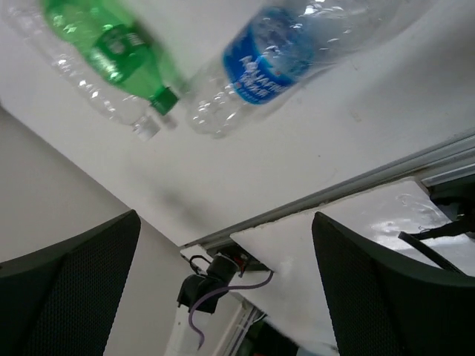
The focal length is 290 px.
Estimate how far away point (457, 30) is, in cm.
17.2
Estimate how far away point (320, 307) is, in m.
0.653
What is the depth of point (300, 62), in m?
0.201
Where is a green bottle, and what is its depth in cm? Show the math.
Location: (96, 26)
Opposite edges: (93, 68), (133, 26)
Apparent size = sqrt((133 - 93)^2 + (68 - 26)^2) = 58 px
True size ≈ 6.3 cm
Depth = focal length * true size / apparent size = 290 * 6.3 / 58 = 31.5 cm
